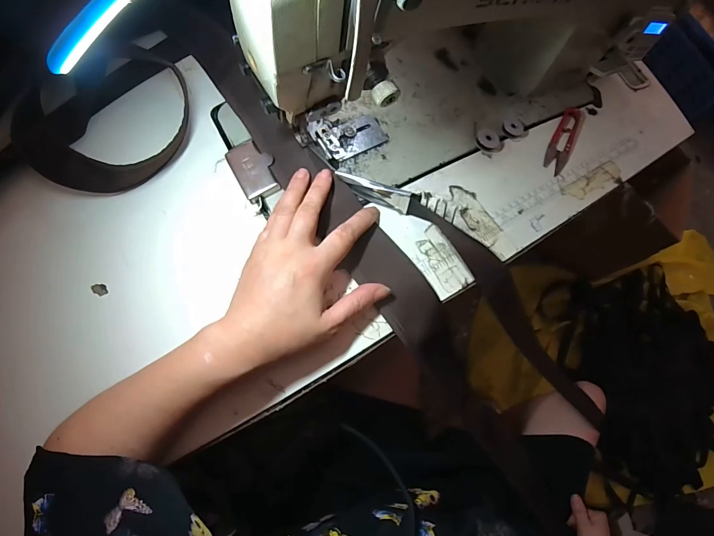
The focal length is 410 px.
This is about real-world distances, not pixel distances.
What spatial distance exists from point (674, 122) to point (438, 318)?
21.36 inches

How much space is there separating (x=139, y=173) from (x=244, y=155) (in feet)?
0.343

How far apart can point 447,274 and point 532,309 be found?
0.867m

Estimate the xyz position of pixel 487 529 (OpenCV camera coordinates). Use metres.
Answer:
(0.109, 0.223, 0.280)

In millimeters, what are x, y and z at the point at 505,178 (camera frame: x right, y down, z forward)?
(158, -99, 407)

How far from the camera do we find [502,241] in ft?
1.261

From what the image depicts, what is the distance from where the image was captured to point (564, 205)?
0.405 m

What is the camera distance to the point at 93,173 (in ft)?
1.060

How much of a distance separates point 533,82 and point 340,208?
11.18 inches

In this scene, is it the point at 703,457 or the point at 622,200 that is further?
the point at 703,457

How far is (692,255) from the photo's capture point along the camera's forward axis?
1.307m

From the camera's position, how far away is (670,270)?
123.1 cm

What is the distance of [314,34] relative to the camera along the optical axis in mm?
210

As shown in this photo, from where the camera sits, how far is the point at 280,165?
1.220ft

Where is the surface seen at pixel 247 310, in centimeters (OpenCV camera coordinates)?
(-8.3, 3.1, 29.9)

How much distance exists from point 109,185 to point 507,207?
0.402 meters

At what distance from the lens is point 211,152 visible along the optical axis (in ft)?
1.246

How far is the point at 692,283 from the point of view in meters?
1.227

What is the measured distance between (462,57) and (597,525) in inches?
27.14
